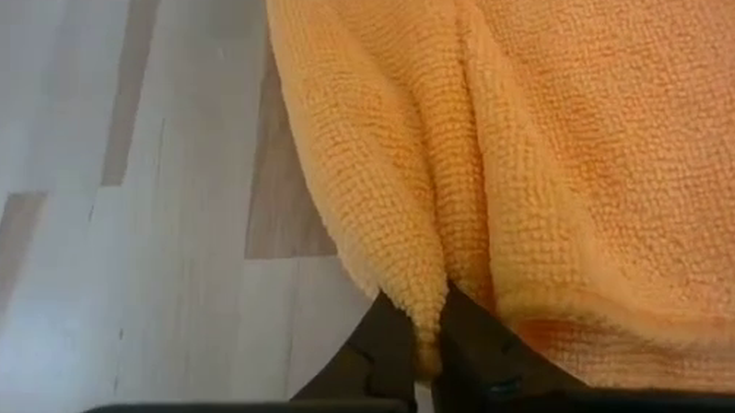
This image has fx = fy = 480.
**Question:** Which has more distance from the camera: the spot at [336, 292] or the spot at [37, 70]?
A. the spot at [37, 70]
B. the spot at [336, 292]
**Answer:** A

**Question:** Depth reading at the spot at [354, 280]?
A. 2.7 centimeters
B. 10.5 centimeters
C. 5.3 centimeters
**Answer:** B

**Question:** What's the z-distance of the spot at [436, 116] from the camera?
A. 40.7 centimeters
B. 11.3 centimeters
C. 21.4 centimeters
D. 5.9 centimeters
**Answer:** B

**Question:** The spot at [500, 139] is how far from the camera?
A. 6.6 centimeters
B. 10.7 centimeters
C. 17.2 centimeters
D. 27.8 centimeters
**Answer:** B

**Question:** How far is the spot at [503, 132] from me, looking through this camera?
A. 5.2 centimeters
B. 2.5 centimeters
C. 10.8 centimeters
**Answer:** C

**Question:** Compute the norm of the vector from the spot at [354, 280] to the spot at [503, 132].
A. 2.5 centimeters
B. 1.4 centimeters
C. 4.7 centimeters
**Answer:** C

